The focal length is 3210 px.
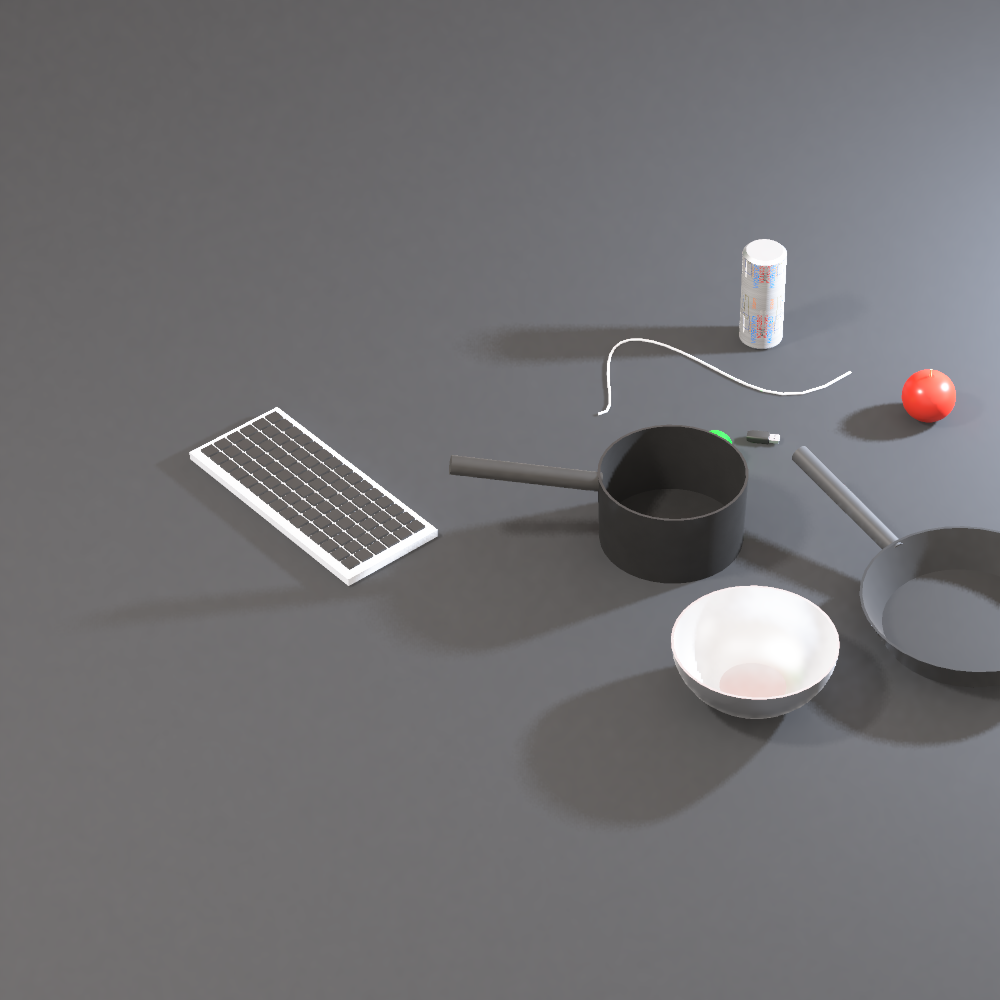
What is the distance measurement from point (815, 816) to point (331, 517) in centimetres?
69.9

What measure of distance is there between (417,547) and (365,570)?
7.6cm

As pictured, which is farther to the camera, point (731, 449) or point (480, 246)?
point (480, 246)

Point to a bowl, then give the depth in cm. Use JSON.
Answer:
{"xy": [754, 650], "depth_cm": 350.8}

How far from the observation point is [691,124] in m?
4.32

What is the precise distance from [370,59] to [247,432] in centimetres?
85.4

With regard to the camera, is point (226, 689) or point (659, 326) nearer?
point (226, 689)

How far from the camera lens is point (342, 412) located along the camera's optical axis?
3.85 metres

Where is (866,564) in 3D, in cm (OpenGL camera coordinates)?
(41.4, -7.3, -362.8)

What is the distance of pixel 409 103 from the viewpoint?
4.37 metres

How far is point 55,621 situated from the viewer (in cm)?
357.3

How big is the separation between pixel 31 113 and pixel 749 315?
1.09 metres

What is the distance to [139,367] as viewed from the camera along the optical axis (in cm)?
392.6

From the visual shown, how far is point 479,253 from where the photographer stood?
13.448 feet

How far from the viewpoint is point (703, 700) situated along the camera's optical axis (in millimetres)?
3409

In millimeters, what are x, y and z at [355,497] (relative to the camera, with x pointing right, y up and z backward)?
(-167, 3, -3708)

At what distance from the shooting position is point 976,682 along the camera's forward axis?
136.09 inches

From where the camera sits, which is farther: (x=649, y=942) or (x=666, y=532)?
(x=666, y=532)

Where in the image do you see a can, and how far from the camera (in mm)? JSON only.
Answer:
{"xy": [762, 294], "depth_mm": 3877}
